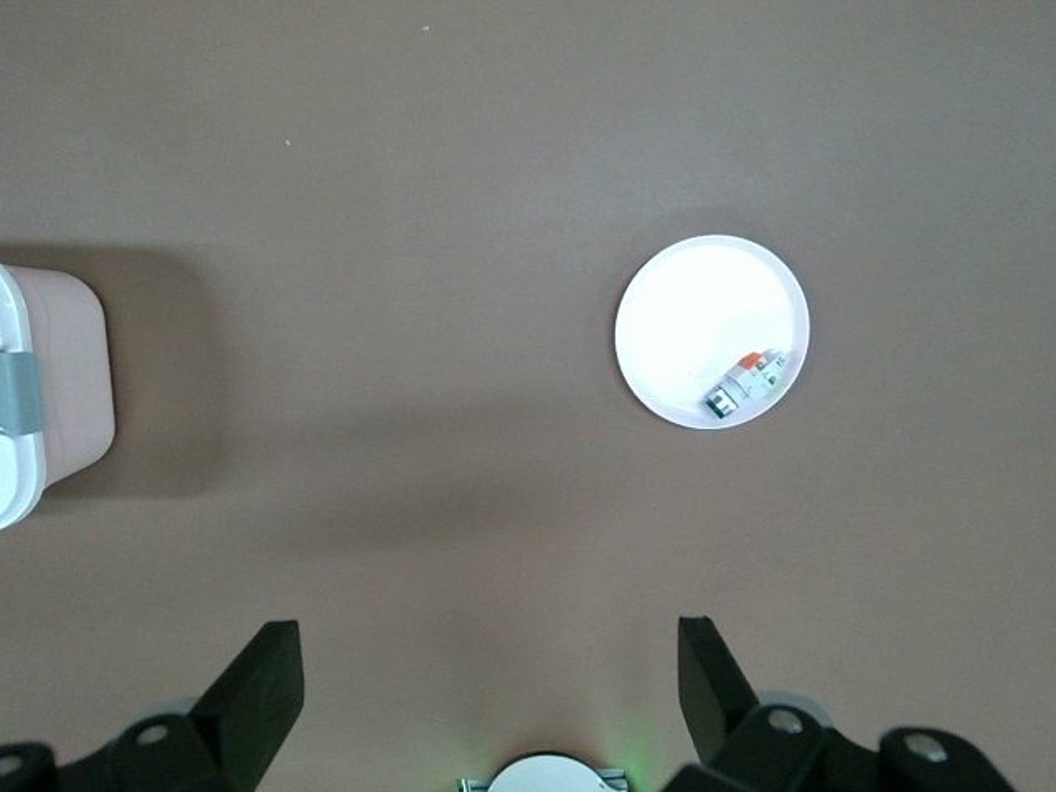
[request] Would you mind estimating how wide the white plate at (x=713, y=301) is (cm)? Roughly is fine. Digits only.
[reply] 18
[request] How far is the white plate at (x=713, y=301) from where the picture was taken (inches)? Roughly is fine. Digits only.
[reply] 24
